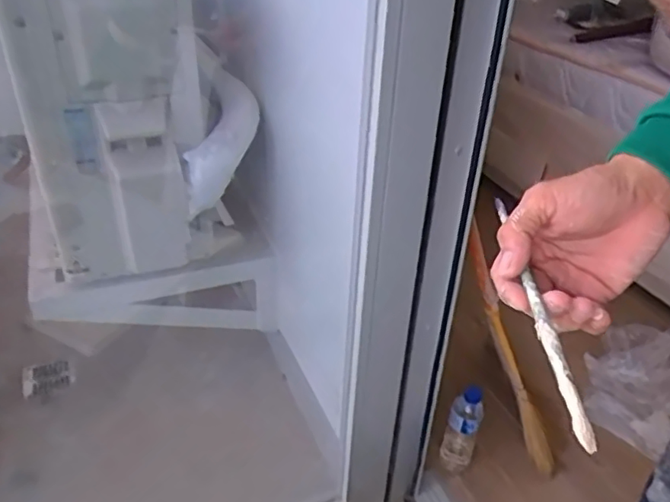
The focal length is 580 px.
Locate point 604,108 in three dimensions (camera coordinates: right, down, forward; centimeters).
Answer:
(79.9, -42.3, 171.5)

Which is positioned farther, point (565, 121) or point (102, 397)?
point (565, 121)

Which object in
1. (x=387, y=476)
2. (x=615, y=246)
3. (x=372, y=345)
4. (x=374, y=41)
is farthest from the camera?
(x=387, y=476)

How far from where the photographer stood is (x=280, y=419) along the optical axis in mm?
1381

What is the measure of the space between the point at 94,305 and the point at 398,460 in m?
0.650

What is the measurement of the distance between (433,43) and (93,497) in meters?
1.055

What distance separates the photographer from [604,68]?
1.707 m

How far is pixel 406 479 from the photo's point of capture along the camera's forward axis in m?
1.108

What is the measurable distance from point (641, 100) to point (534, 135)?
1.065 ft

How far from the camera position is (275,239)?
1.367 metres

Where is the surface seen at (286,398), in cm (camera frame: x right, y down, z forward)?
(-11.7, 35.6, 139.8)

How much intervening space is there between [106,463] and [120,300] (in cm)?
33.2

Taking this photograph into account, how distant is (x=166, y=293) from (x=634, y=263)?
0.984 metres

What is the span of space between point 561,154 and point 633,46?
366 mm

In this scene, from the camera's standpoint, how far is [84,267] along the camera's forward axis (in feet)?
3.662

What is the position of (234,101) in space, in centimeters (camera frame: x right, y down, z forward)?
(-20.0, -29.9, 115.9)

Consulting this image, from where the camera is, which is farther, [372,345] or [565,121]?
[565,121]

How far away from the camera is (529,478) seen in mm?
1196

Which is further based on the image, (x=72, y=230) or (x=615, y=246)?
(x=72, y=230)

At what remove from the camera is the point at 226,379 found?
1.326 m

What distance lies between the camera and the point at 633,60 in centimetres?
167.6

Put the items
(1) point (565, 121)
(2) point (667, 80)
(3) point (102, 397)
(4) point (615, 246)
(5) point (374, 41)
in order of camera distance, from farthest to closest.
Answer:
(1) point (565, 121), (2) point (667, 80), (3) point (102, 397), (5) point (374, 41), (4) point (615, 246)

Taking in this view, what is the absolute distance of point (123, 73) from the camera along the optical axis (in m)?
1.157
